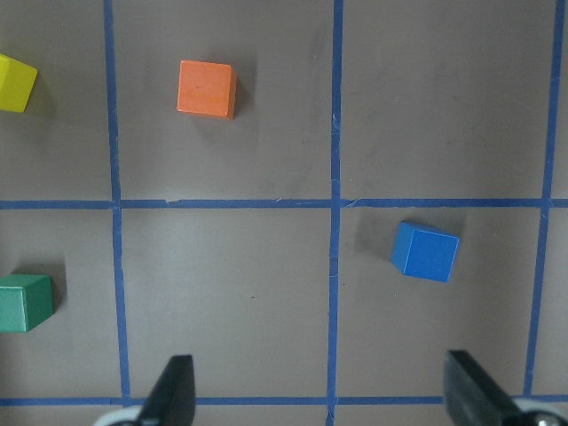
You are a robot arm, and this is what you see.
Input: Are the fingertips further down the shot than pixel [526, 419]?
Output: No
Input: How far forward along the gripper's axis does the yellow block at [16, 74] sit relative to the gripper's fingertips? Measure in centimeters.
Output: 27.0 cm
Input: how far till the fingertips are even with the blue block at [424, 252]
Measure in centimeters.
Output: 26.2 cm
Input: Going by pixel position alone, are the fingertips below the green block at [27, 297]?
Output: Yes
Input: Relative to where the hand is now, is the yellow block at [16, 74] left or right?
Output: Left
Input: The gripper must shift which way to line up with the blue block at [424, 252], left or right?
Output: Right
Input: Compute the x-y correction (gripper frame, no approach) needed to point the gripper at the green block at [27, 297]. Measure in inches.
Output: Left: 11.1 in and down: 2.4 in
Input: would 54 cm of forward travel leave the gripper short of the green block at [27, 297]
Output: No
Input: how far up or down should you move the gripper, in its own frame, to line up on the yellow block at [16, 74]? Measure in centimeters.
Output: Up: 16.7 cm
